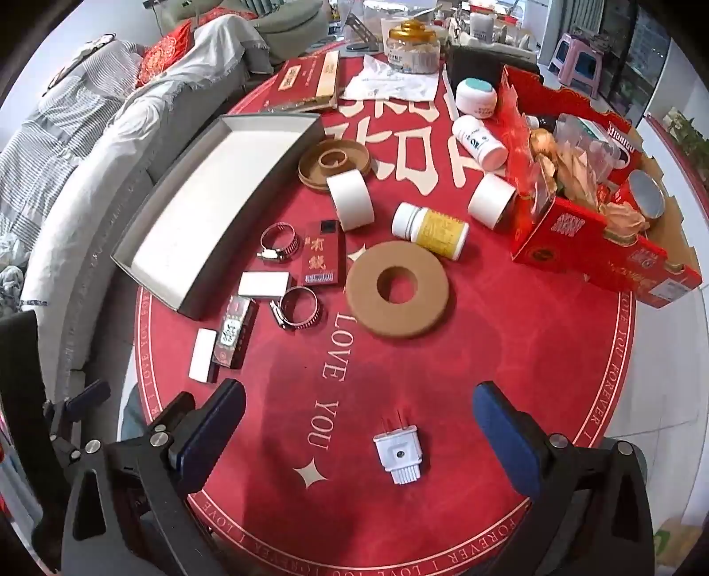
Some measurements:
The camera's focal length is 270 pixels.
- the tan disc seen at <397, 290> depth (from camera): 23.1 centimeters
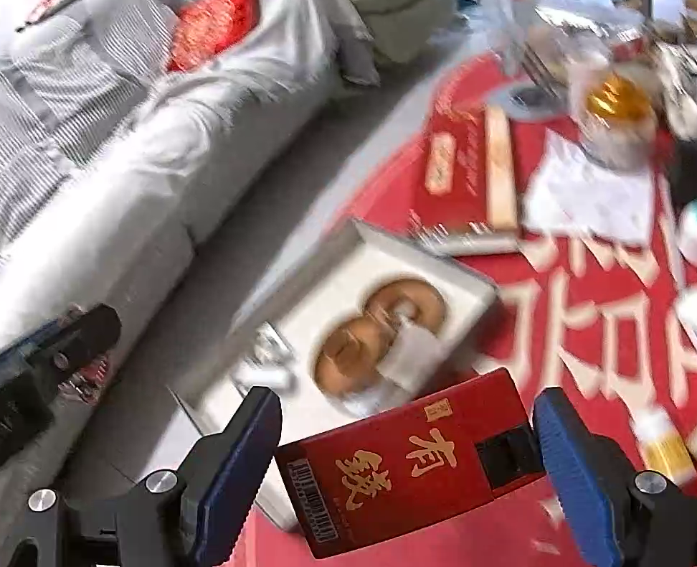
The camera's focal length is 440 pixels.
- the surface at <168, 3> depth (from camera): 147.9 centimeters
